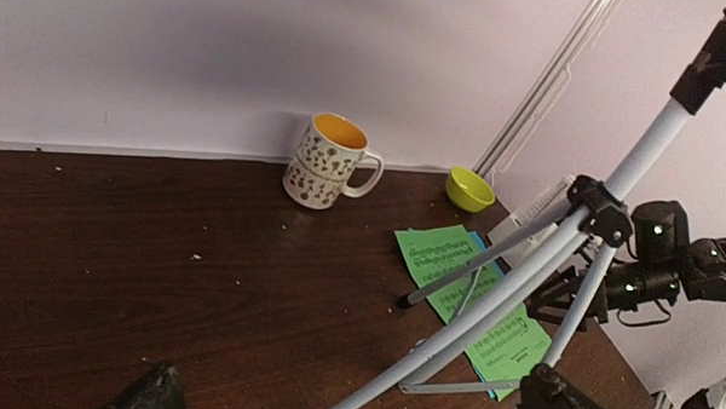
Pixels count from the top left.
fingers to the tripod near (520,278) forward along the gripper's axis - 5.8 inches.
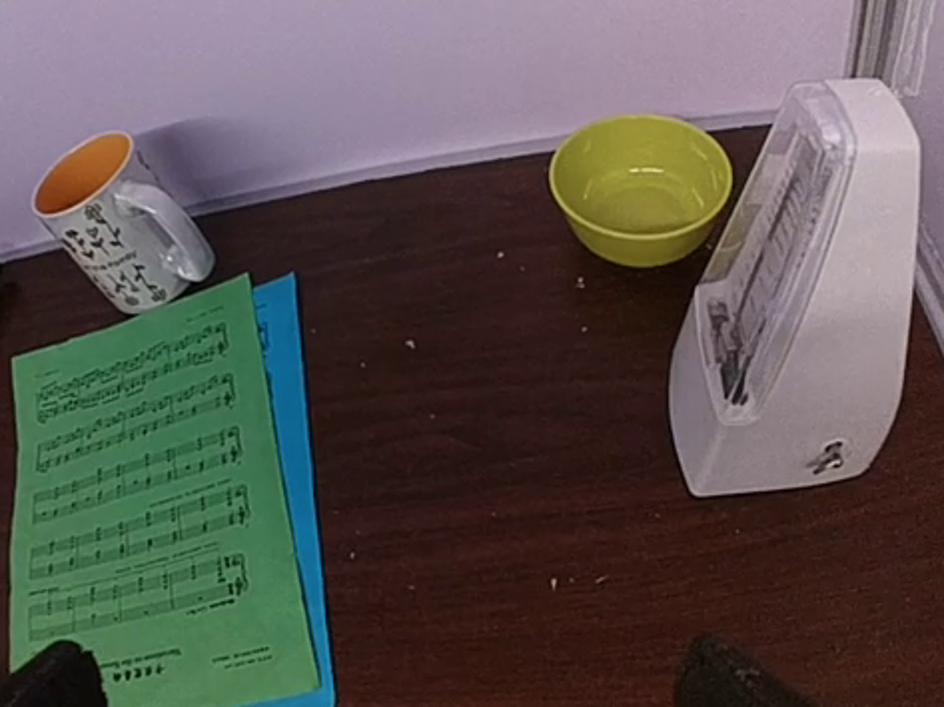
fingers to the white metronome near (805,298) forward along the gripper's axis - 5.2 inches.
